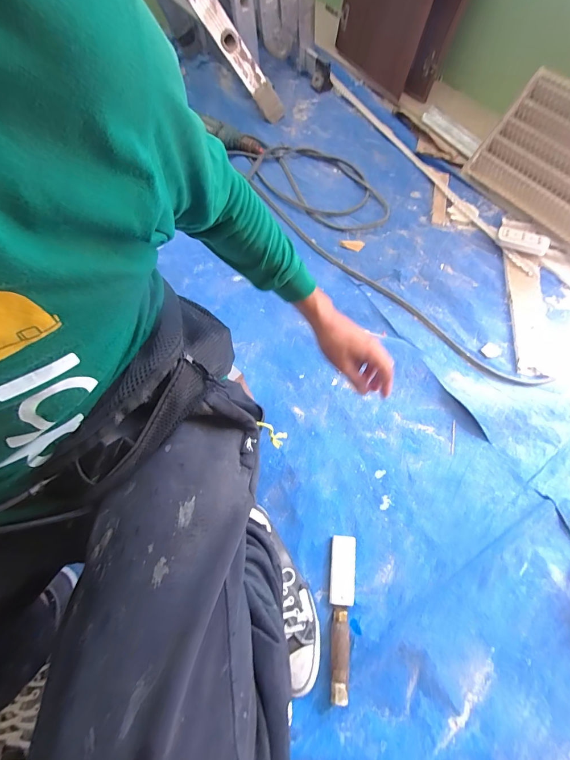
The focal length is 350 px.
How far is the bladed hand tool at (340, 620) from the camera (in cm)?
59.1
